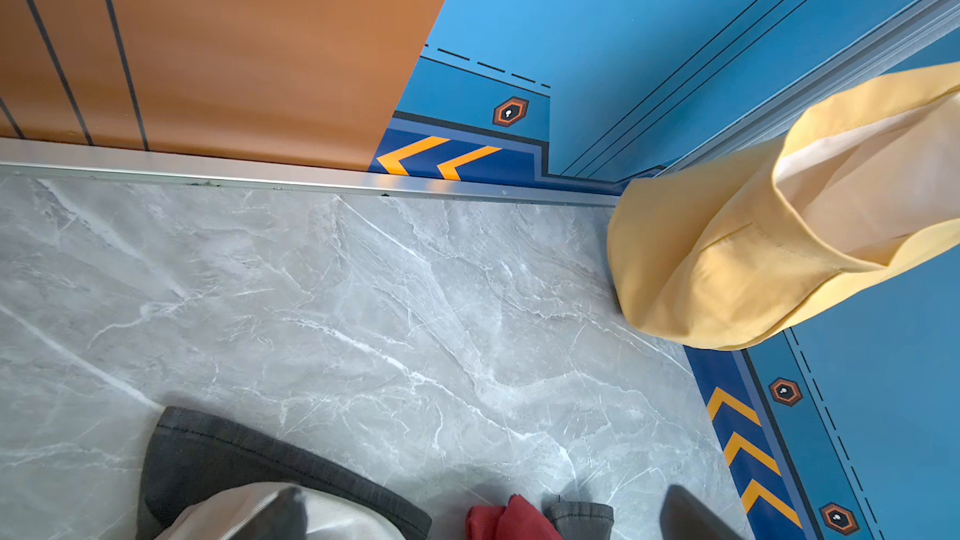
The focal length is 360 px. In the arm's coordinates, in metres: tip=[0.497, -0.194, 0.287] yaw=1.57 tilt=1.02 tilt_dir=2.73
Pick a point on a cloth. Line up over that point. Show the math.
Cloth: at (710, 274)
Going straight down, the gripper lands at: (305, 491)
Offset right in the image ~ 0.346 m
Offset up in the image ~ 0.197 m
Image right, in the arm's axes = (cos(yaw), sin(yaw)) = (cos(1.57), sin(1.57)) = (0.001, 1.000)
Image up, in the arm's axes = (-sin(yaw), cos(yaw)) = (-1.000, 0.001)
Move = offset right * image right + offset up * image up = 0.346 * (0.001, 1.000) + 0.197 * (-1.000, 0.001) = (-0.197, 0.346) m
Target = tip + move = (0.497, -0.194) + (-0.197, 0.346) = (0.300, 0.152) m
Distance to move = sqrt((-0.197)**2 + 0.346**2) = 0.398 m
Already lined up (within 0.02 m)? 0.398 >= 0.02, so no
